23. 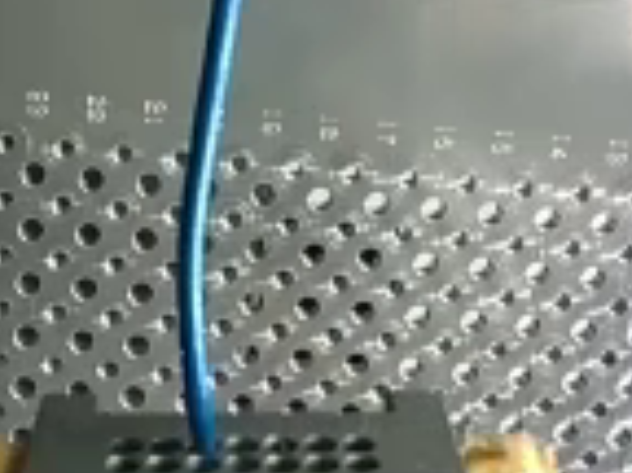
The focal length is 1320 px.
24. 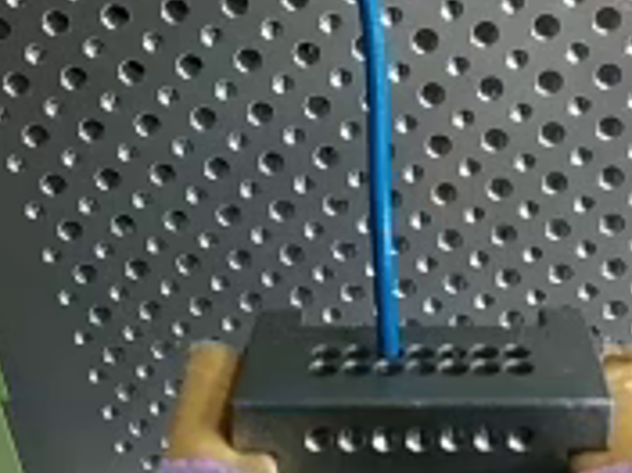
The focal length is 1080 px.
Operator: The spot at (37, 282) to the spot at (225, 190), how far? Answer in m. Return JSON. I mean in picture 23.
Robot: {"estimate_m": 0.076}
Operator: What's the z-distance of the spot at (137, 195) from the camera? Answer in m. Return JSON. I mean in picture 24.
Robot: {"estimate_m": 0.400}
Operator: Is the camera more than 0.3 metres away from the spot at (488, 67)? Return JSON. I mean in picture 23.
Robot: {"estimate": true}
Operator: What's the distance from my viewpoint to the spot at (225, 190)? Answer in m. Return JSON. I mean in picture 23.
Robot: {"estimate_m": 0.458}
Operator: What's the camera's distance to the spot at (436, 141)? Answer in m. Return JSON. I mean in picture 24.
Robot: {"estimate_m": 0.383}
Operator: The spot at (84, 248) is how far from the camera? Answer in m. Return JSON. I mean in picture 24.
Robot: {"estimate_m": 0.416}
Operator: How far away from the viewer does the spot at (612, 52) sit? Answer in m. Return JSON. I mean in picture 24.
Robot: {"estimate_m": 0.353}
